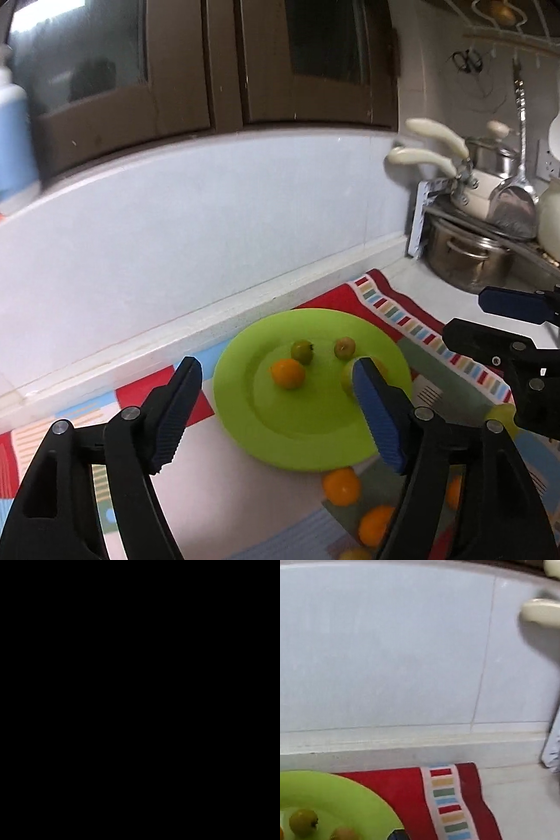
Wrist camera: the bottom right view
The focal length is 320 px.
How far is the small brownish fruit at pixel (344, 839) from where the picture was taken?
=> 26.1 centimeters
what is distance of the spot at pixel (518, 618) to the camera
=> 35.4 centimeters
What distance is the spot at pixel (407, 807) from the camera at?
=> 33.4 centimeters
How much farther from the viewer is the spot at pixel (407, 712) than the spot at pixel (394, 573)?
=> 7.5 centimeters
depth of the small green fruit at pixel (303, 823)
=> 26.7 centimeters
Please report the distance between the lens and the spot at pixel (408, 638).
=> 32.7 centimeters
